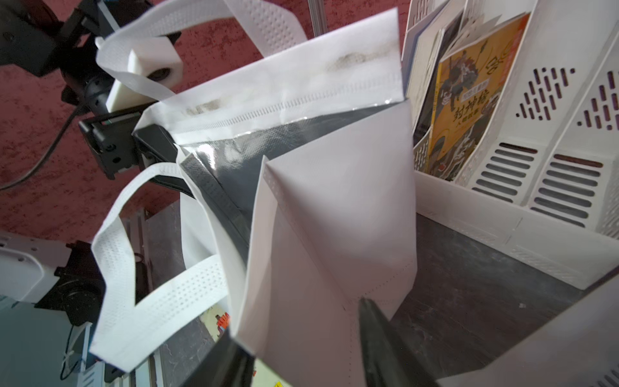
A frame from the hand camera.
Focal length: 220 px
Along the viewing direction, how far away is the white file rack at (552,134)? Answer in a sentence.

The distance from the camera to the white file rack at (552,134) is 39.1 cm.

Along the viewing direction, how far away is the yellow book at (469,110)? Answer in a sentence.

The distance from the camera to the yellow book at (469,110) is 33.1 cm.

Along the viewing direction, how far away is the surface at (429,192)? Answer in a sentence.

The distance from the camera to the surface at (429,192) is 34.5 cm.

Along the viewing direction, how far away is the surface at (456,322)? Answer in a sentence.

The distance from the camera to the surface at (456,322) is 27.7 cm.

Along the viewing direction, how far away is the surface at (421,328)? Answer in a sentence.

The distance from the camera to the surface at (421,328) is 28.2 cm.

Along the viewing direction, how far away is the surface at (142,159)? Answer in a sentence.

The distance from the camera to the surface at (142,159) is 20.4 cm.

